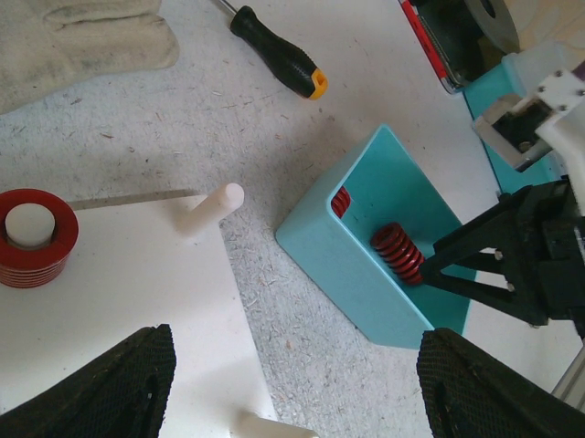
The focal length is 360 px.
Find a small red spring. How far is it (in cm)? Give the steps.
Location: (395, 246)
Opposite edges: (381, 229), (422, 281)
Apparent size = sqrt((422 - 381)^2 + (281 - 229)^2) = 66 px
Actual size ≈ 5.6 cm
Distance from the camera = focal length * actual size / apparent size = 360 * 5.6 / 66 = 30.5 cm
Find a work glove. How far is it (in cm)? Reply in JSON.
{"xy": [58, 43], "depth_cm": 19.1}
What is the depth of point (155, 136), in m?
0.237
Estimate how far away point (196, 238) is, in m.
0.216
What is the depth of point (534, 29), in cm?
66.6
